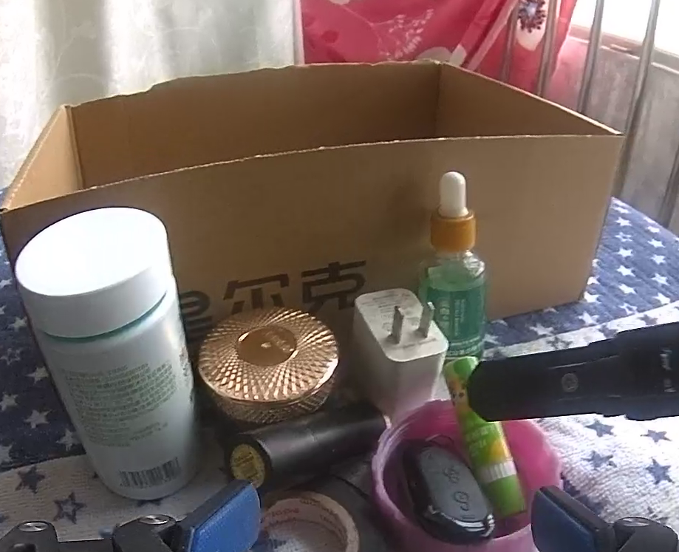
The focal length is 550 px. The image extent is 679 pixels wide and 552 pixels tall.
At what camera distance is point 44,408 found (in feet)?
0.753

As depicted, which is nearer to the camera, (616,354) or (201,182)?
(616,354)

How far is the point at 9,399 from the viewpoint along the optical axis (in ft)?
0.763

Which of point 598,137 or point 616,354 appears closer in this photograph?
point 616,354

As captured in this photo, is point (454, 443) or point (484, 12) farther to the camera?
point (484, 12)

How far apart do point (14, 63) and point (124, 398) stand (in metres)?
0.549

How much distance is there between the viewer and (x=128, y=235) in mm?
157

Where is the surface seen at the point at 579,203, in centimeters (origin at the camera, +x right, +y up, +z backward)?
(12.0, 4.0, -26.3)

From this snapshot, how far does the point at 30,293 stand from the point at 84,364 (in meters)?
0.027

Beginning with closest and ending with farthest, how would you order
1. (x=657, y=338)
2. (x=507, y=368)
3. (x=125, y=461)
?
(x=657, y=338), (x=507, y=368), (x=125, y=461)

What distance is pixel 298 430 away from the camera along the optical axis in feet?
0.558

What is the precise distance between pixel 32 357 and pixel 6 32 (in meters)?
0.438

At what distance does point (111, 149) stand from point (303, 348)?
9.59 inches

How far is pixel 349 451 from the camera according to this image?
0.611 ft

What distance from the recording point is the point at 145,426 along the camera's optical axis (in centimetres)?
16.8

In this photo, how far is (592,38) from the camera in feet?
3.430

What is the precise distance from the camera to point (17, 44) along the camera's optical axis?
51.1 cm

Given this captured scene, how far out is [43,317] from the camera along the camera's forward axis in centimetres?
13.9

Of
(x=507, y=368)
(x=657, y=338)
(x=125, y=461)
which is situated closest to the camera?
(x=657, y=338)

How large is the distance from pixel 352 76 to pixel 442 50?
3.195ft

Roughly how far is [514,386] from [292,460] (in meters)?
0.070

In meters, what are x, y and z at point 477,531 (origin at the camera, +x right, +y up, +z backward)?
(0.040, -0.075, -0.148)

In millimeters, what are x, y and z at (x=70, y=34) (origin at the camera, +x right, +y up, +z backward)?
(-438, 406, -768)
